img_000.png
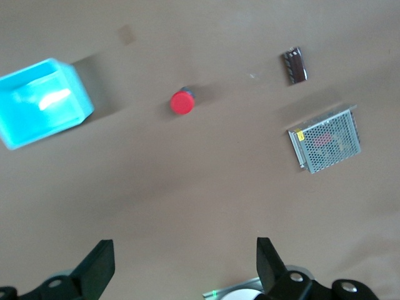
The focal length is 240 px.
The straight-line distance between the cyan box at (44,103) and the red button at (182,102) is 11.1 in.
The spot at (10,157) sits 19.7 in from the camera.
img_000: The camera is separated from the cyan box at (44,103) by 18.5 in.
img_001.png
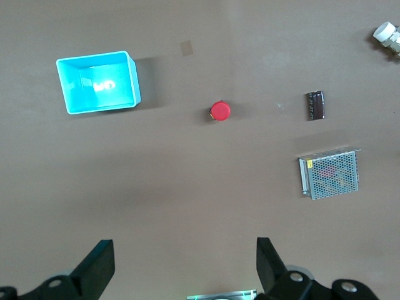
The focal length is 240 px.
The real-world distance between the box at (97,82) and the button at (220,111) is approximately 11.4 in.
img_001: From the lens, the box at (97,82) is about 21.5 in away.
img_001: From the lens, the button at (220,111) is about 19.2 in away.
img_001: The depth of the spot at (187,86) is 21.7 in.
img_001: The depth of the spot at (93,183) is 23.6 in.
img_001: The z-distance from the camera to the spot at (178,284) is 26.1 in.
